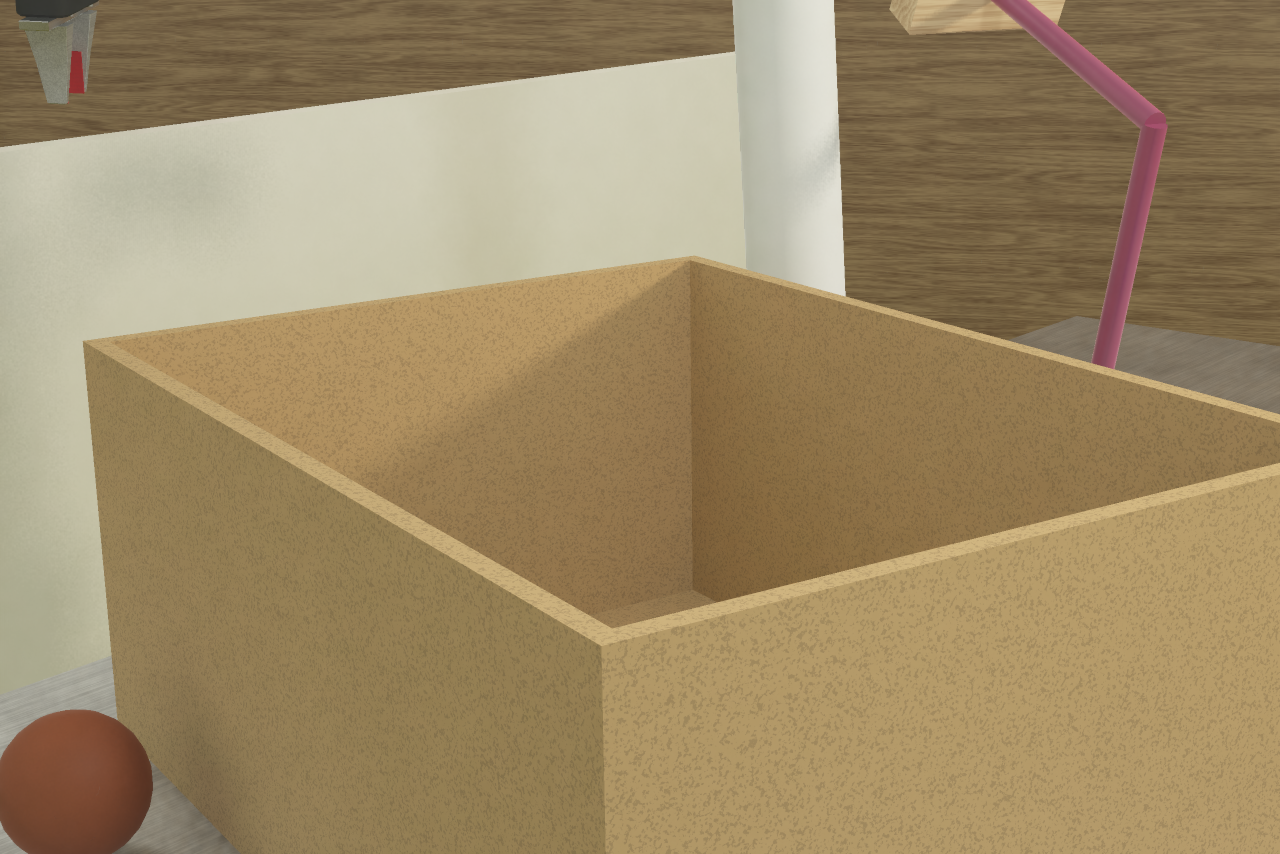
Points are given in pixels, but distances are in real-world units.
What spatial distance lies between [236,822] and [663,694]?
0.984 ft

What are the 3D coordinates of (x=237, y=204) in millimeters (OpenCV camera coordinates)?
(-271, -150, 1365)

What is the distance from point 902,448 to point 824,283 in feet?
0.67

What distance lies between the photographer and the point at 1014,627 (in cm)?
57.5

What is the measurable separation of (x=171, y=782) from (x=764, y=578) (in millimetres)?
293

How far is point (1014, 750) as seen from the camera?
587mm

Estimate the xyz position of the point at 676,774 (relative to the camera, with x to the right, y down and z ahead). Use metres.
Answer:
(0.009, 0.089, 0.519)

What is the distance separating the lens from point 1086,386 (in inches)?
29.70

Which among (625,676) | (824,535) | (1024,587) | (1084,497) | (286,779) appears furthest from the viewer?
(824,535)

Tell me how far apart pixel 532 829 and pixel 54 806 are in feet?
0.82

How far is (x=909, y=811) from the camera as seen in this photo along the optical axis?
0.57 metres

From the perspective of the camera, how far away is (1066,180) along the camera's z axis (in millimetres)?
3110

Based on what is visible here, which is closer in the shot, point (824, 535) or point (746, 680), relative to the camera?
point (746, 680)

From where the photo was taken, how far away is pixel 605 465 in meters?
0.97

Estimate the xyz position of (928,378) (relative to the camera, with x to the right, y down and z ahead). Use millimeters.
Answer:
(118, -20, 831)

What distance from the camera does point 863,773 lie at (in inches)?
21.87

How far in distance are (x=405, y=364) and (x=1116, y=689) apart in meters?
0.40

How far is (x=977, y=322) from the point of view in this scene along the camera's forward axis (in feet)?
10.50

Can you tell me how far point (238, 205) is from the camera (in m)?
1.37

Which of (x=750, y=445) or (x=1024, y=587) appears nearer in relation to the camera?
(x=1024, y=587)

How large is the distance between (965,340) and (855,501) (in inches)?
4.29

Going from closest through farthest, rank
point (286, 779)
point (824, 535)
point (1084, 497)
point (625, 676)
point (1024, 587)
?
point (625, 676) < point (1024, 587) < point (286, 779) < point (1084, 497) < point (824, 535)

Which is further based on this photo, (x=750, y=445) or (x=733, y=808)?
(x=750, y=445)
